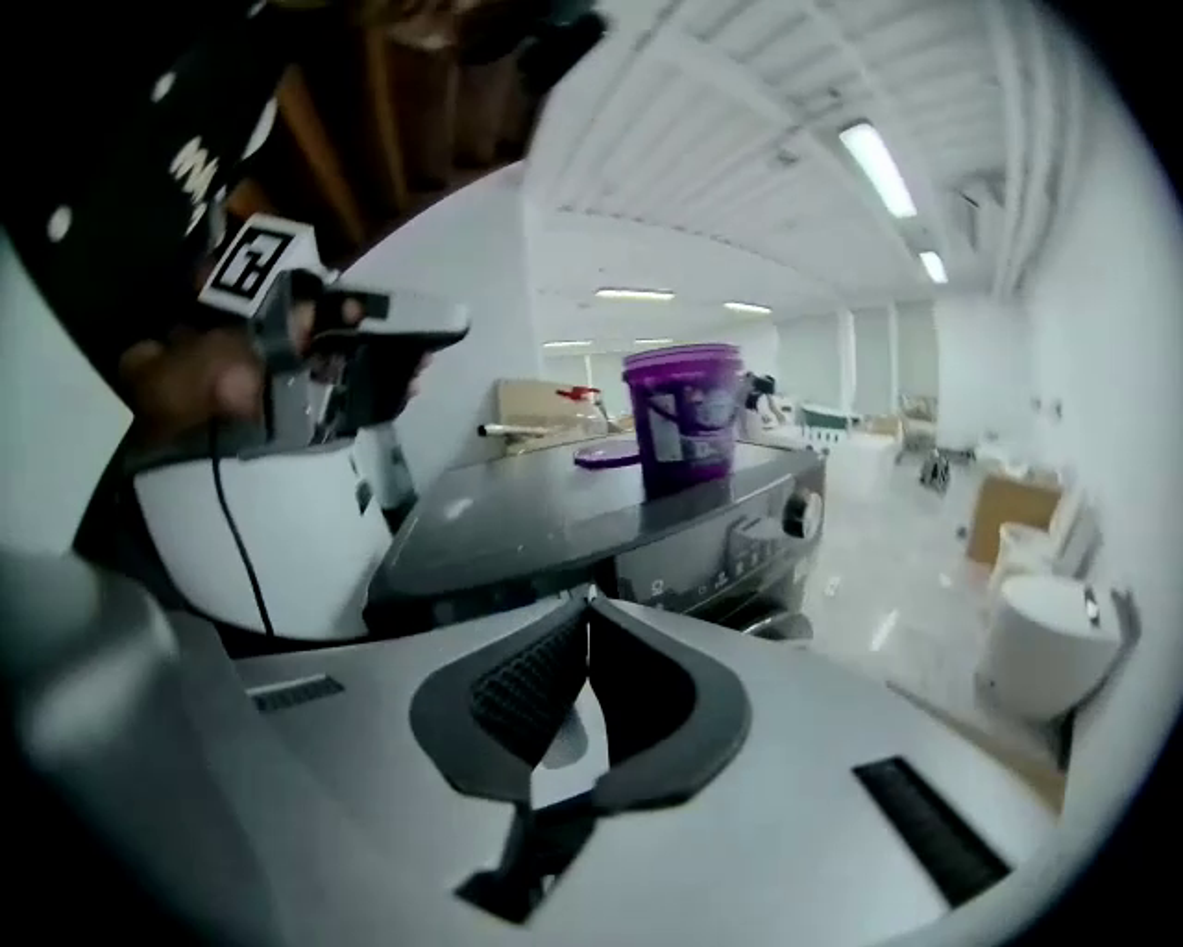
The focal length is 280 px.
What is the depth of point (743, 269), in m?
2.929
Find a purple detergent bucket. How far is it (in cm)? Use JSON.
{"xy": [684, 415], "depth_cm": 31.8}
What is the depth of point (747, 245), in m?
2.408
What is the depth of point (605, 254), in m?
2.403
